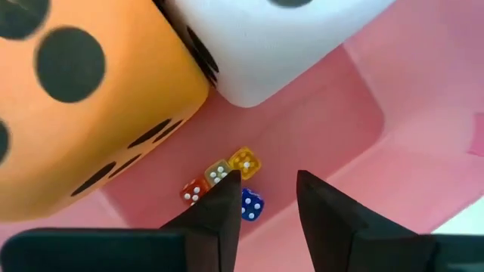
Query: Splitting the photo into two halves along a vertical line through the gripper, is the big orange soft die near <83, 98> found in the right or left part?
[a] left
[b] right
Result: a
Query: Suppose you trimmed away the left half of the picture. Would most of the pink plastic bin near <355, 98> remain?
[a] no
[b] yes
Result: b
Query: If you had to point to where the pink plastic bin near <355, 98> is, would you point right or left of centre?
[a] right
[b] left
Result: a
